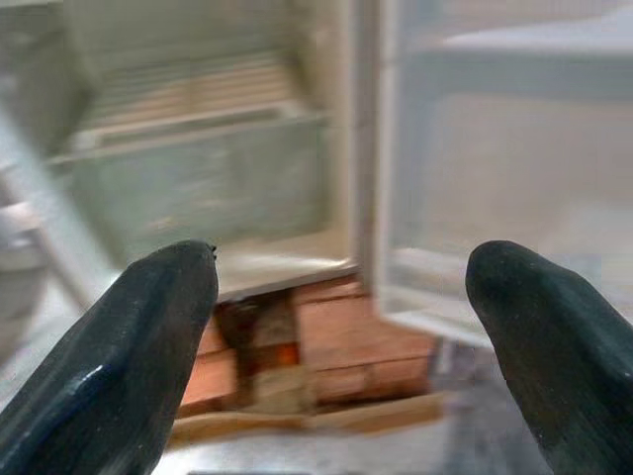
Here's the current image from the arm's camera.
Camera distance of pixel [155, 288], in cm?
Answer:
7.0 centimetres.
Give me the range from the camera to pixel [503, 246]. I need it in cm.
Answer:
9.1 centimetres.
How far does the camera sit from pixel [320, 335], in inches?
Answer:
24.2 inches.
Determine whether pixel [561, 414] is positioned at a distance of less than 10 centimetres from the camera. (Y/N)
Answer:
Y.
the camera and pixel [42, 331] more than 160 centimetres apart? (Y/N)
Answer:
N.
